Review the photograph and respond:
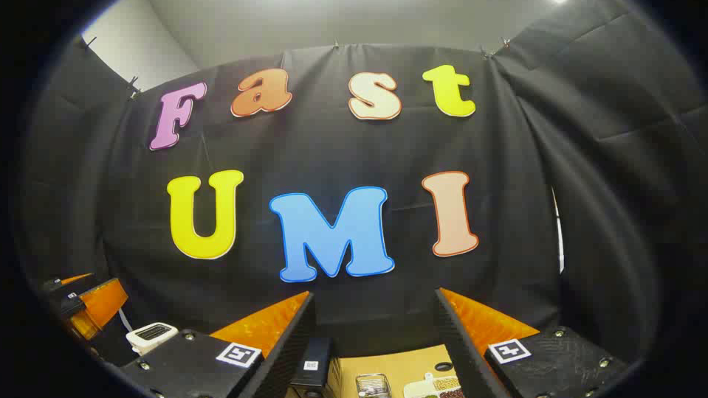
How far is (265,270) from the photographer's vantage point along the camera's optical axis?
2.037 ft

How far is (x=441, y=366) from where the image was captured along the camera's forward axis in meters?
0.47

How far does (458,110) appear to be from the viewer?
2.340 feet

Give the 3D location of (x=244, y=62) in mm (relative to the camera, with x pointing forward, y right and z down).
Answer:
(731, -458, -624)

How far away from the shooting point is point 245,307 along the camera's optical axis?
59.9cm

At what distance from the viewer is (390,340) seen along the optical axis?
1.970 ft

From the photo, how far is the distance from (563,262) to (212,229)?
1138 millimetres

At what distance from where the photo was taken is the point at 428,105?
2.350 ft

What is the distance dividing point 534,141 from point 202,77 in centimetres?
132.7

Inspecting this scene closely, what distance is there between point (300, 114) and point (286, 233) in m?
0.42

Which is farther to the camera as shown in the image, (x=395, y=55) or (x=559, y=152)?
(x=395, y=55)

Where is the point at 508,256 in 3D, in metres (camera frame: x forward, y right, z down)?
(0.626, 0.495, 0.215)

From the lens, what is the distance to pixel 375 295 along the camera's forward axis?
2.033ft

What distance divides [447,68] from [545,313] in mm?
1122

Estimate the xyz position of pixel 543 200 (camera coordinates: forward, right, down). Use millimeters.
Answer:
(597, 625, 8)

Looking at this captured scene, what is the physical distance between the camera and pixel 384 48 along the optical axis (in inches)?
30.42

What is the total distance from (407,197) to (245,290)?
22.72 inches

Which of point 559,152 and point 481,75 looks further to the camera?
point 481,75

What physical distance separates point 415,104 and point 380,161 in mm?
271

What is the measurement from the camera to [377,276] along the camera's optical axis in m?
0.63
